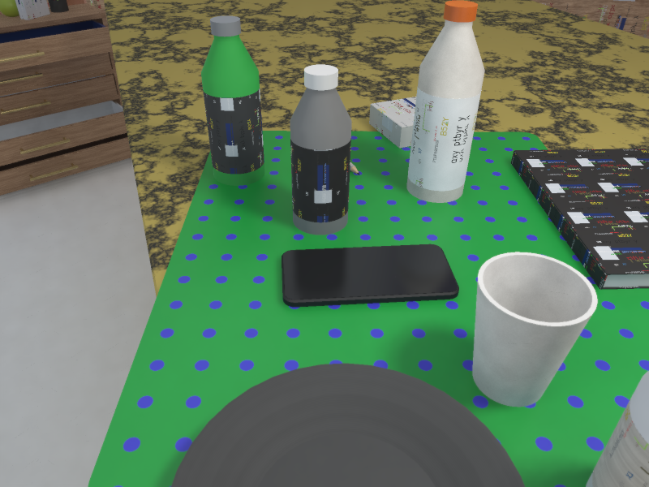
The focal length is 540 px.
Query: Estimate depth: the bottle @ (x=233, y=106). Measure in cm. Just the number.
Result: 57.0
Query: Tell me how far into the scene the phone @ (x=367, y=275) sits, measured from the camera. Measure in cm. Just the number.
Result: 48.0
Query: how far is the cup @ (x=519, y=342) from the phone @ (x=367, y=275) in real life
Measure in cm. Just the number.
Result: 17.1
Query: Give me the range from the camera to the cup @ (x=519, y=342). Measure in cm. Just the number.
Result: 33.3
Query: Which lies at a shorter distance from the camera: the point at (x=306, y=154) or the point at (x=62, y=451)?
Result: point at (x=306, y=154)
Query: Distance of the point at (x=601, y=385) from the lens in cm? Just the number.
Result: 39.3
Query: The point at (x=192, y=426) — depth in cm? Just the number.
Result: 36.2
Query: Depth reading at the point at (x=614, y=240) in cm? Just the number.
Result: 51.1
